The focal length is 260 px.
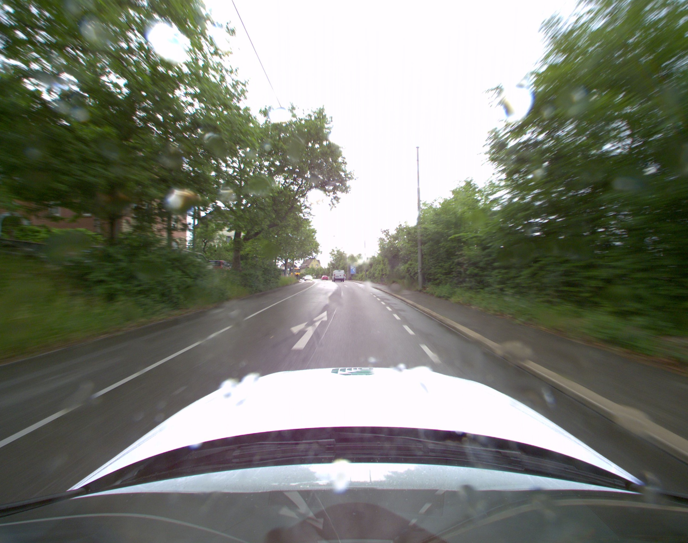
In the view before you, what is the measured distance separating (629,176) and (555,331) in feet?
10.4

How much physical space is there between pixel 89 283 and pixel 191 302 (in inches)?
132

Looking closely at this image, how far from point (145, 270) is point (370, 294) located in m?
11.9

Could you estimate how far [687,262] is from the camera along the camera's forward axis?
399cm

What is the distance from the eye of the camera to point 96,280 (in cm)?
845

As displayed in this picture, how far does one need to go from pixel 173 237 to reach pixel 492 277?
14143mm

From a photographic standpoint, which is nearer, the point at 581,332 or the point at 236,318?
the point at 581,332

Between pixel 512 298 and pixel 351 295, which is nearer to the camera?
pixel 512 298

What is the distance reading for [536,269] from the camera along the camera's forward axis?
720cm

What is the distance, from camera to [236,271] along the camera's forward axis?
19.0m

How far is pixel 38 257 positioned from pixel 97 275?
1.40 m

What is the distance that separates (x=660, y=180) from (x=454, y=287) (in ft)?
30.7

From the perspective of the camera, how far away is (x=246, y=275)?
19663 millimetres

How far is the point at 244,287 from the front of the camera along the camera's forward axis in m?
18.4

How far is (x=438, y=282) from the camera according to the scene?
15.8 metres

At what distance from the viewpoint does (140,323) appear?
27.0ft

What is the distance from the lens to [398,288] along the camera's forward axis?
2102cm

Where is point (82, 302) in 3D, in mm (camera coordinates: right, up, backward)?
(-7970, -956, -7691)

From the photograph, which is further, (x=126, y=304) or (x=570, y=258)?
(x=126, y=304)

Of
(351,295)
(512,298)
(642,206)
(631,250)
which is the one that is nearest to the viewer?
(642,206)

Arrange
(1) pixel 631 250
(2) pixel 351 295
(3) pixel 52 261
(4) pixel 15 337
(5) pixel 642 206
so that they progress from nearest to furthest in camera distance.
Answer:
(5) pixel 642 206
(1) pixel 631 250
(4) pixel 15 337
(3) pixel 52 261
(2) pixel 351 295

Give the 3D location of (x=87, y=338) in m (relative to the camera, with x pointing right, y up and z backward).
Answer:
(-6.63, -1.73, -6.53)

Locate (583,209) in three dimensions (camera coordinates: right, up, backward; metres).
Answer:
(5.56, 1.43, -6.11)
